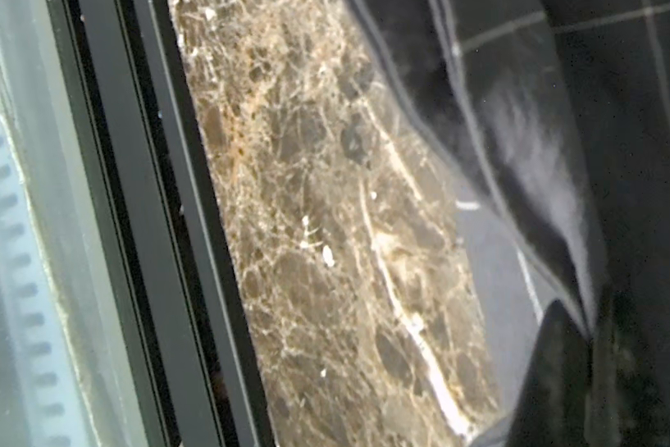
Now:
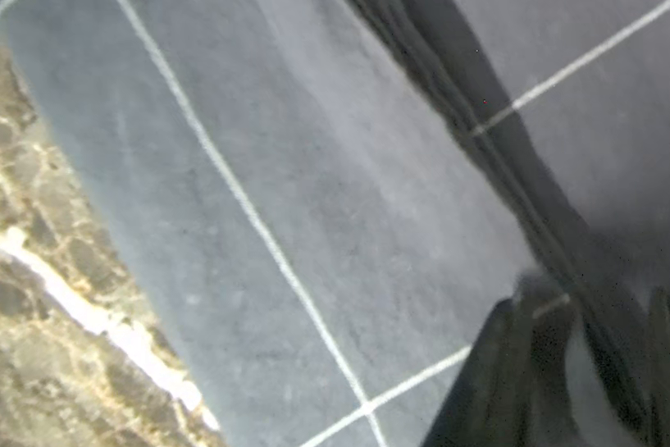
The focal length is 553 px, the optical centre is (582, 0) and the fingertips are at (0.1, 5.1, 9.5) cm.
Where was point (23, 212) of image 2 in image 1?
[430, 308]
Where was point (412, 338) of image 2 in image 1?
out of view
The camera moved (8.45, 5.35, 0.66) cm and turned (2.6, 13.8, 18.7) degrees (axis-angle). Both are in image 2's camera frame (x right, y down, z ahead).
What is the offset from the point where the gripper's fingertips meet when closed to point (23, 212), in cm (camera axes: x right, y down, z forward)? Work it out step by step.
In image 1: (430, 308)
Lens distortion: small
Corrected for the turn = (430, 308) rotated by (-2.6, -13.8, -18.7) degrees = (398, 427)
Parallax in x = 398 - 23 = 375 px
Pixels from centre = 398 - 582 = -184 px
Depth = (focal length · move right - pixels from centre · move ahead) / parallax = (553 · 8.45 - (-184) · 0.66) / 375 = (4672.85 - (-121.44)) / 375 = 4794.29 / 375 = 12.8 cm
Right of the camera ≈ -13.0 cm
Down from the camera ≈ 4.6 cm
Offset = (right, down, depth) - fingertips = (-13.0, 4.6, 12.8) - (0.1, 5.1, 9.5) = (-13.1, -0.5, 3.3) cm
Between the fingers? no
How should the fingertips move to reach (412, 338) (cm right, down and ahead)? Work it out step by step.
In image 1: out of view, so can't triangulate
Estimated depth ≈ 10.6 cm
Right of the camera ≈ -3.3 cm
Down from the camera ≈ 6.1 cm
Offset = (right, down, depth) - fingertips = (-3.3, 6.1, 10.6) - (0.1, 5.1, 9.5) = (-3.4, 1.0, 1.1) cm
Between the fingers? maybe
